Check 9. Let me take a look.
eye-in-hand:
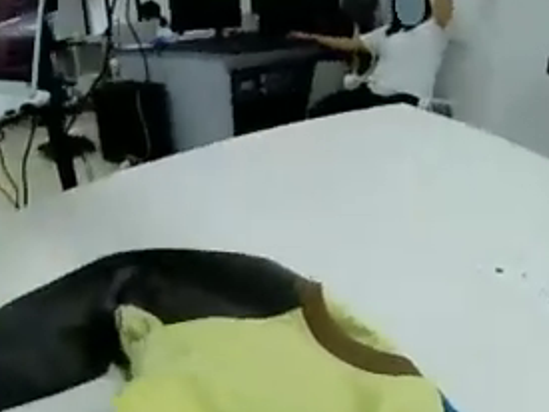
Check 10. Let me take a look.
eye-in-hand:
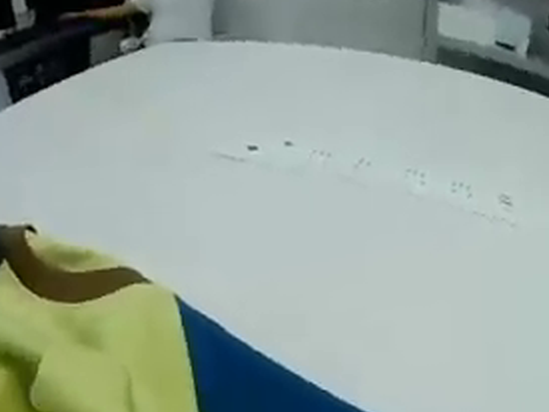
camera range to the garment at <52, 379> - 0.4 ft
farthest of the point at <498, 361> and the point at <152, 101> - the point at <152, 101>
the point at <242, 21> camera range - 7.6 ft
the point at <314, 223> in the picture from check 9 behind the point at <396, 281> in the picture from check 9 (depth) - 0.3 ft
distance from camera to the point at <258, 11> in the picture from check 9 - 11.9 ft
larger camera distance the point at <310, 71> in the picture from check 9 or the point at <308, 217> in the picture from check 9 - the point at <310, 71> in the picture from check 9
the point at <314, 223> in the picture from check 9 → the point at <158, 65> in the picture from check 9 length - 7.3 ft
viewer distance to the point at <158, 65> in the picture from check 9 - 7.8 ft
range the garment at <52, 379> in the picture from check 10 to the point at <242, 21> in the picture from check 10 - 8.1 ft
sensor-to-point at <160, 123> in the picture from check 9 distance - 8.1 ft
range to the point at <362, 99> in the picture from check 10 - 1.8 ft
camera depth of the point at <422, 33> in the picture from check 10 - 7.3 ft
